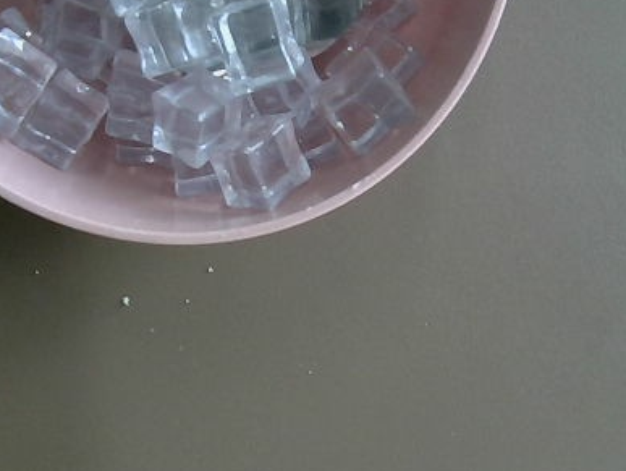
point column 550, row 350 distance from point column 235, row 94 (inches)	7.6
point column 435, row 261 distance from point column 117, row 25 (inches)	6.5
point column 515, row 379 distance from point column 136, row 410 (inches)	6.6
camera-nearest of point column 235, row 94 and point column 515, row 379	point column 235, row 94
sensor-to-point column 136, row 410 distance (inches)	12.5
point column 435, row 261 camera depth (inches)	12.9
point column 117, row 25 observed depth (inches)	9.8
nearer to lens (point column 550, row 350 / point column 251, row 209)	point column 251, row 209
